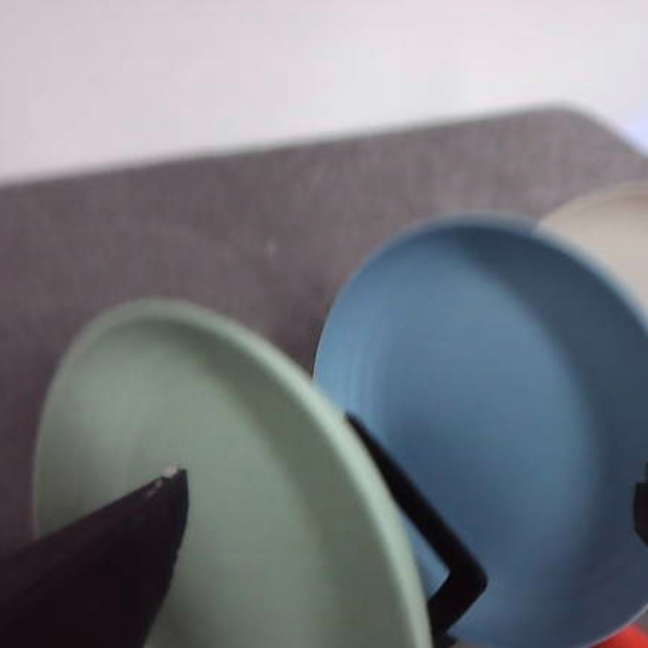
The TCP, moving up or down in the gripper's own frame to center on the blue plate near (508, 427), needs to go 73 mm down.
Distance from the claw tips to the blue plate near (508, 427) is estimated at 193 mm.
